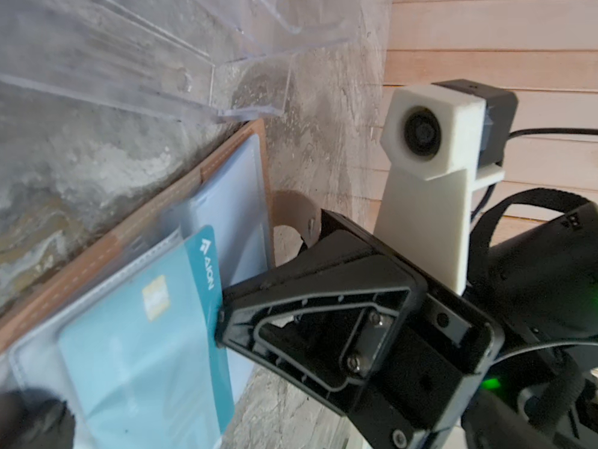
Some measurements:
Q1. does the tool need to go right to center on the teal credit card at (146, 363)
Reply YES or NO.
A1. NO

